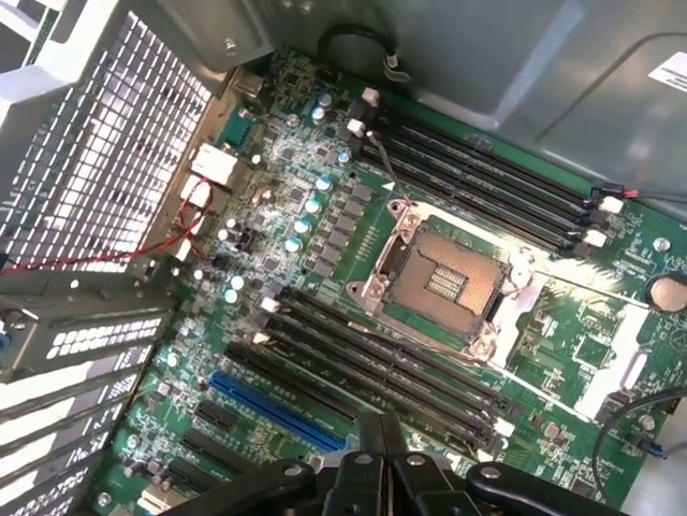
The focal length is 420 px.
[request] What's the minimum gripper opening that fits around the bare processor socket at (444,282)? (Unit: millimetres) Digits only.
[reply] 60
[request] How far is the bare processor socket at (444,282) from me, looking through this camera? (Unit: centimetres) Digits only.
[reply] 25.3
